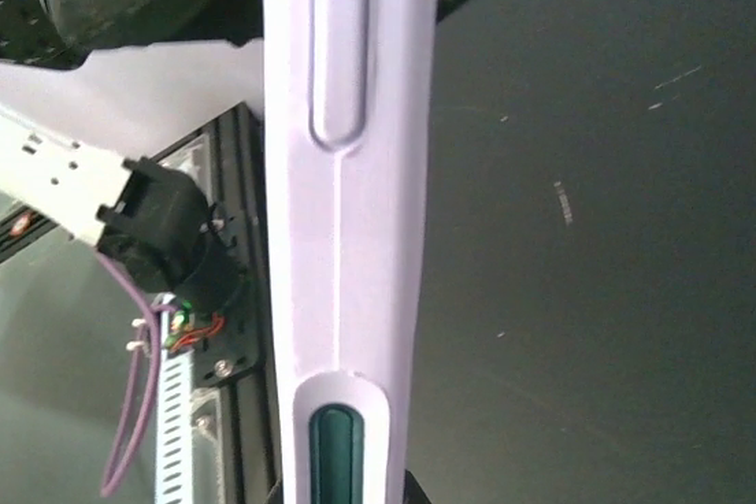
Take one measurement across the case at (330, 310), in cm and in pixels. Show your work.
Physical size ~ 1.4 cm
Edges: (274, 310), (417, 310)
Size in pixels = 417 - 274 = 143 px
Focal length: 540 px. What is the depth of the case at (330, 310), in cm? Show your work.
Depth = focal length * physical size / size in pixels = 540 * 1.4 / 143 = 5.3 cm
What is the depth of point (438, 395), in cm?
37.3
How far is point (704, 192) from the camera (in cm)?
34.9
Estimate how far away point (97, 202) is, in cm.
39.7
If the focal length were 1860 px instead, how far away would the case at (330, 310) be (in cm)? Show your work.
Depth = focal length * physical size / size in pixels = 1860 * 1.4 / 143 = 18.2 cm
